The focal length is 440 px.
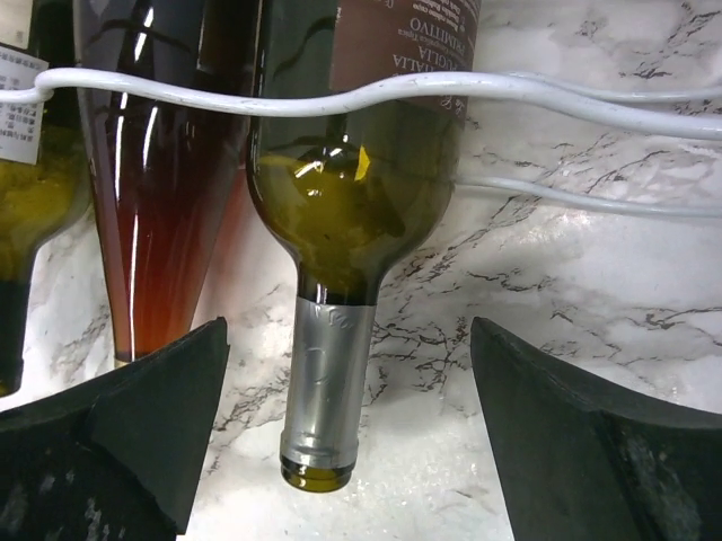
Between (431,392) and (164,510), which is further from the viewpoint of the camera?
(431,392)

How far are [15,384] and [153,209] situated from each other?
0.135 meters

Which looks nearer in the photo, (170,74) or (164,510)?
(164,510)

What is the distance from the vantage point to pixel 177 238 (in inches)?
7.19

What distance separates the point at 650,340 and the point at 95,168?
0.751ft

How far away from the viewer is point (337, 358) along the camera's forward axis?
0.152 metres

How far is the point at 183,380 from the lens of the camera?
0.114 m

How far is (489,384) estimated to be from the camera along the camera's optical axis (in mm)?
127

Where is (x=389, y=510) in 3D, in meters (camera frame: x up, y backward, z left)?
(-0.109, -0.203, -0.012)

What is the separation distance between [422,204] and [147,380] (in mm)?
91

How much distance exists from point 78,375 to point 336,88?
0.806 ft

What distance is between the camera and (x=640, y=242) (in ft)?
0.554

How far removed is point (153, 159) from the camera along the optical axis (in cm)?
17.1

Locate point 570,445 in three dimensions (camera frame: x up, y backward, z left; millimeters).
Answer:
(-30, -77, -36)

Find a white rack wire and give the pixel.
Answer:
(451,85)

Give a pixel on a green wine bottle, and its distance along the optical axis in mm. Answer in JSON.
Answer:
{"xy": [350, 169], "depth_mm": 132}

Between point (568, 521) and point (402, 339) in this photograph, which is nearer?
point (568, 521)

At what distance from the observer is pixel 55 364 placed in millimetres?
273

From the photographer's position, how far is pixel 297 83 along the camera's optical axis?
13.2 centimetres
